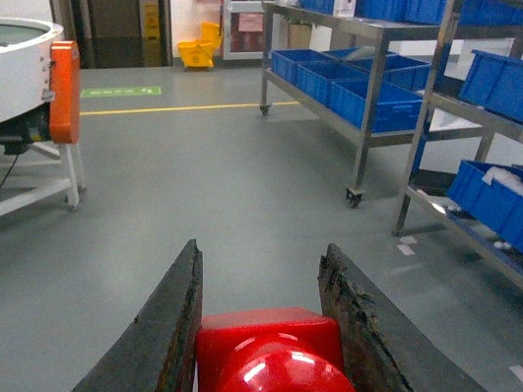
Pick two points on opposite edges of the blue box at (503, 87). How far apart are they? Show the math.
Physical span ≈ 17.1 cm
Endpoints: (496, 111), (512, 58)
Apparent span = √((512 - 496)² + (111 - 58)²) = 55 px
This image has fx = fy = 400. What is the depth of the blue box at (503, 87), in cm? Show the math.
Depth = focal length · physical span / apparent span = 400 · 17.1 / 55 = 124.4 cm
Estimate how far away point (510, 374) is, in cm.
121.4
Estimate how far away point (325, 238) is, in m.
1.79
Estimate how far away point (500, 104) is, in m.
1.30
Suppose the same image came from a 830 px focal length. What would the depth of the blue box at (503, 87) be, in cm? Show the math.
Depth = focal length · physical span / apparent span = 830 · 17.1 / 55 = 258.1 cm
